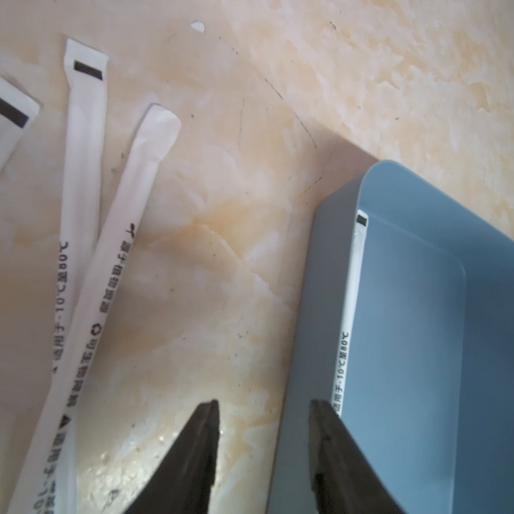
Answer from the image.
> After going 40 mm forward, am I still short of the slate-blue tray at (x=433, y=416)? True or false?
True
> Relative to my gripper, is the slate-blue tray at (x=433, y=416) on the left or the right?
right
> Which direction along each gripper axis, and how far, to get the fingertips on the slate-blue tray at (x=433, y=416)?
Right by 126 mm; down by 107 mm; forward by 76 mm
